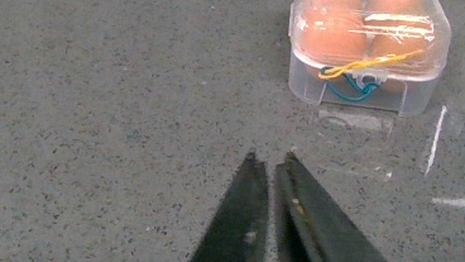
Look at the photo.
The lateral shift required before the jaws line up with the box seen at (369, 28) is 87 mm right.
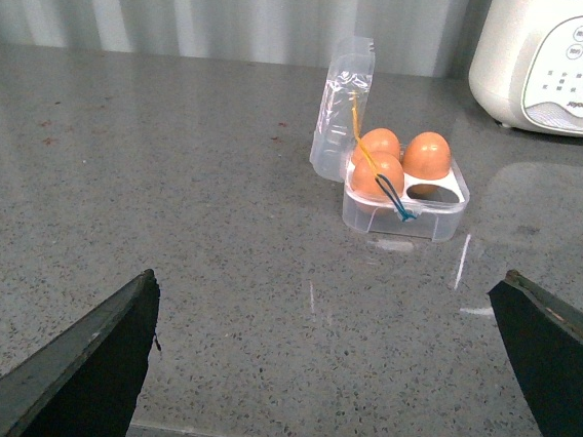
The lateral shift required before the jaws line up with the egg seen at (377, 141) is 67 mm right.
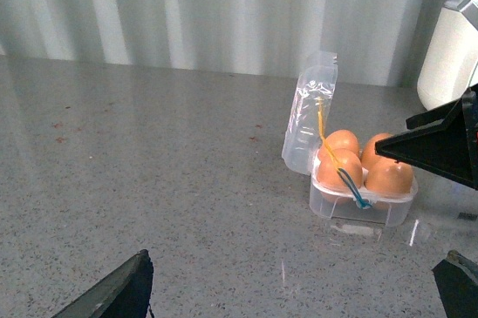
The lateral shift required before the jaws line up with the egg seen at (369, 159) is 99 mm right.
